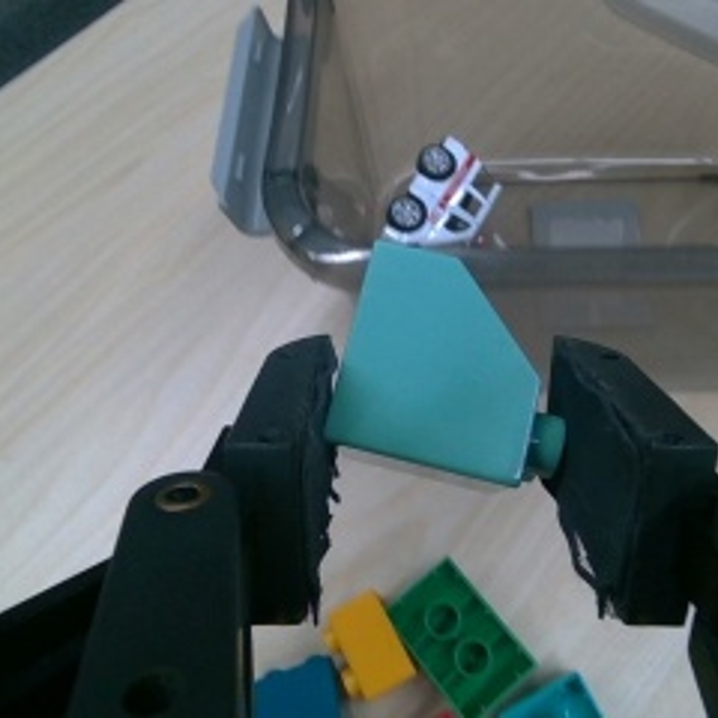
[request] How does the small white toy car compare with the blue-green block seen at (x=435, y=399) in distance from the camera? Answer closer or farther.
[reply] Farther
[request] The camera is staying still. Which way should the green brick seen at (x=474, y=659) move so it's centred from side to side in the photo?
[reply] Left
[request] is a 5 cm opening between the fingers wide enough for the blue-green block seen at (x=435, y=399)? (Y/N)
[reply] Y
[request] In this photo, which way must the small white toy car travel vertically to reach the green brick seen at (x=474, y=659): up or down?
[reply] Down
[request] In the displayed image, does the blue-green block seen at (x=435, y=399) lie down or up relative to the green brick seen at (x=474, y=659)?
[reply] Up
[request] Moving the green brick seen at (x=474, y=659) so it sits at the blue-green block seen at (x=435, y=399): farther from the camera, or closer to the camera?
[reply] Closer
